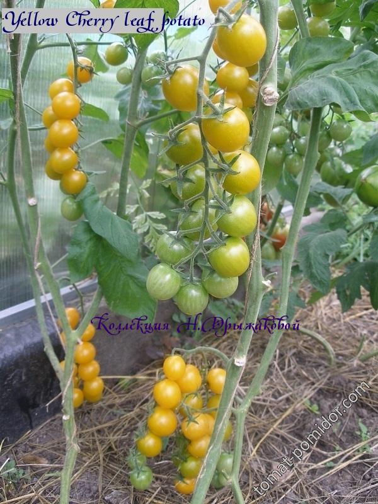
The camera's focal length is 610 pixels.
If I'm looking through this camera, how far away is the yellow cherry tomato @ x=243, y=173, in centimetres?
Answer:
It's about 35.4 centimetres away.
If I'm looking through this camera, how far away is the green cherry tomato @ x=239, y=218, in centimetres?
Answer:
It's about 36.2 centimetres away.
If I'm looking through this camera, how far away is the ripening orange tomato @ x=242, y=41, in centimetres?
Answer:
It's about 33.4 centimetres away.
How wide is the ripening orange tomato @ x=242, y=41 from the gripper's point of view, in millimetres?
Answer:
Somewhere near 29 millimetres.
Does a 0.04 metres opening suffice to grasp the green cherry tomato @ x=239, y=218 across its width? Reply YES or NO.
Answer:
YES
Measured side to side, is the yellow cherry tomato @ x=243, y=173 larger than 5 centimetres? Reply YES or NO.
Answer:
NO
